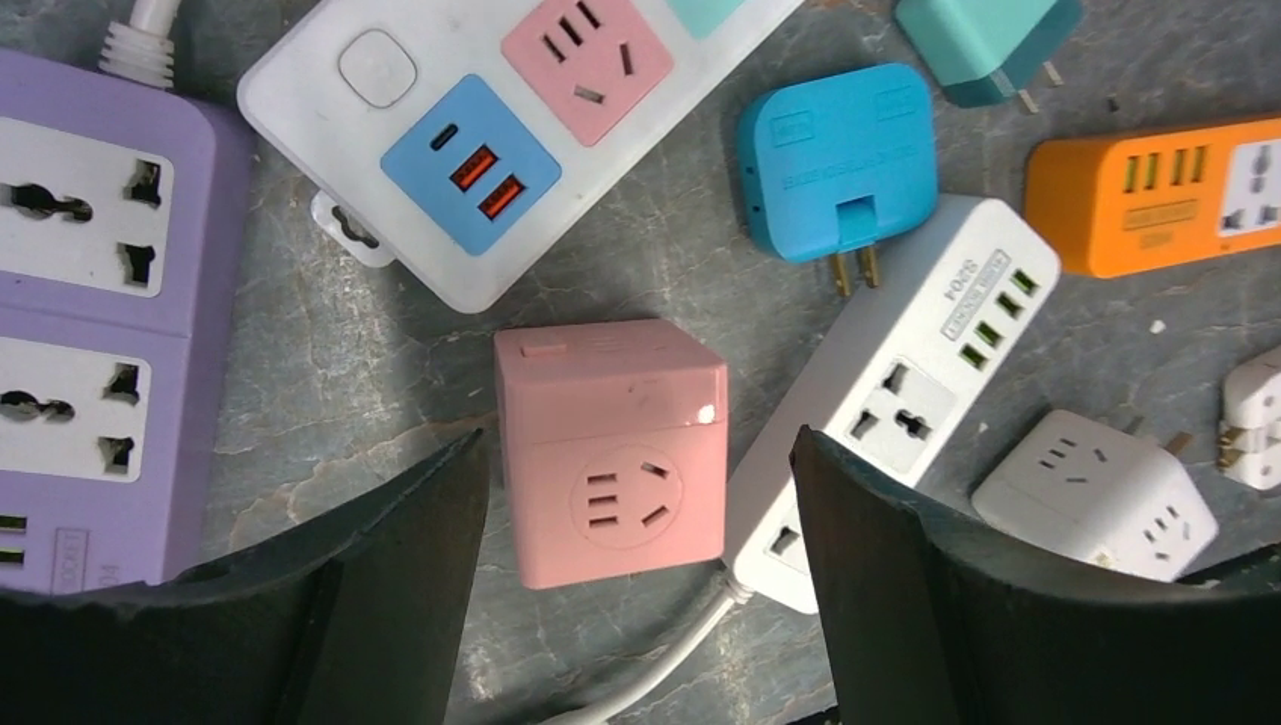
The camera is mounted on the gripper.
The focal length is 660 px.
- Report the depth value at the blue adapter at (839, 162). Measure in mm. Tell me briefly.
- About 211 millimetres from the camera.
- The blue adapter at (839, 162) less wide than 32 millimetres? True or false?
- false
